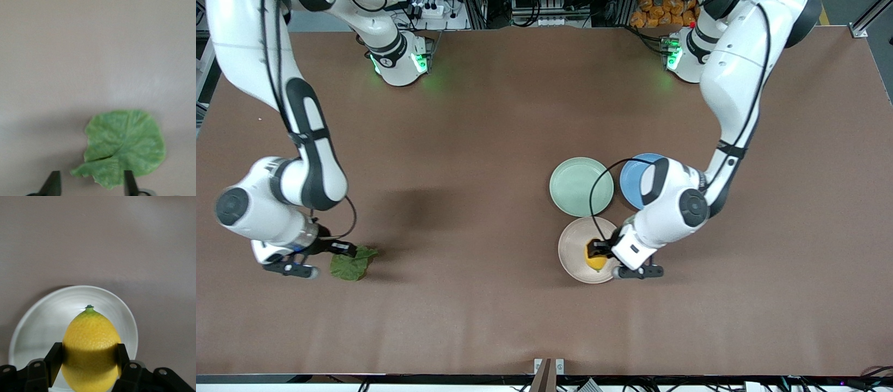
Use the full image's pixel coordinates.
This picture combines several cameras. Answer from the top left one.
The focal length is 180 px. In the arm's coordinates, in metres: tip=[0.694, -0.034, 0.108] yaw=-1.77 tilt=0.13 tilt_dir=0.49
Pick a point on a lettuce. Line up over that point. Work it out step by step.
Lettuce: at (122, 148)
Going straight down, the gripper lands at: (101, 151)
Gap right in the picture ≈ 0.030 m
Gap up in the picture ≈ 0.004 m
Picture right, in the arm's axes = (cos(yaw), sin(yaw)) = (cos(-1.77), sin(-1.77)) = (-0.198, -0.980)
Picture up, in the arm's axes = (-sin(yaw), cos(yaw)) = (0.980, -0.198)
Move = gap right × picture right + gap up × picture up = 0.030 × (-0.198, -0.980) + 0.004 × (0.980, -0.198) = (-0.002, -0.030) m
Goal = tip + move = (0.694, -0.034) + (-0.002, -0.030) = (0.692, -0.064) m
Distance to move = √((-0.002)² + (-0.030)²) = 0.030 m
Lined up already (within 0.02 m)? 0.030 ≥ 0.02, so no
